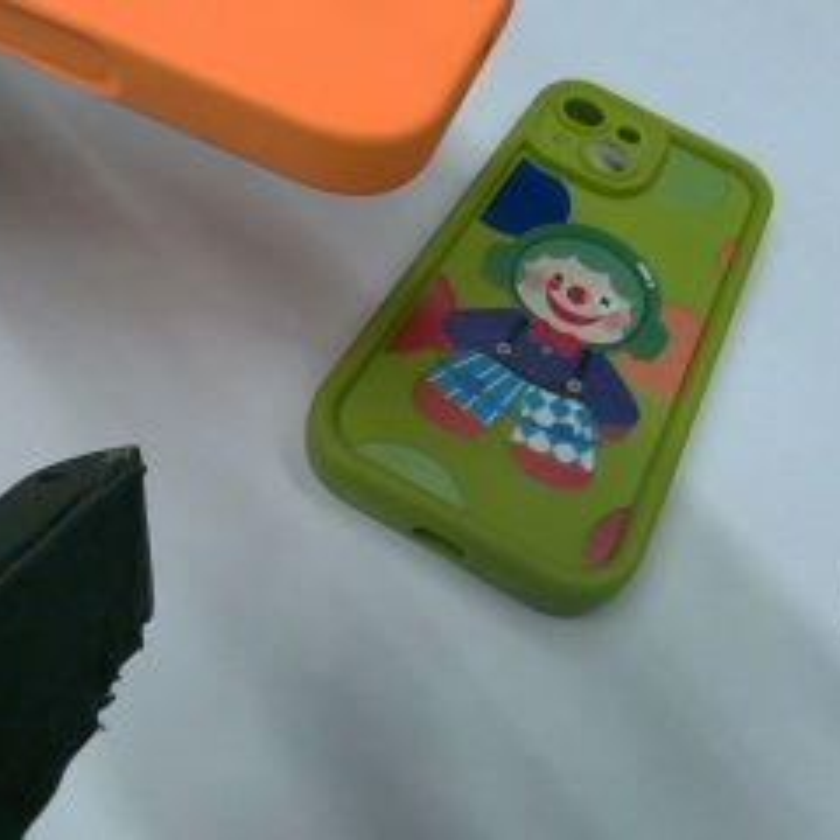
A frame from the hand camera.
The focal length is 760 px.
Of the orange case at (320, 85) and the green clown phone case at (502, 414), the one in front from the camera's view is the orange case.
distance from the orange case at (320, 85) to the green clown phone case at (502, 414) is roughly 3.3 inches
The physical width of the green clown phone case at (502, 414) comes out to 2.9 inches.
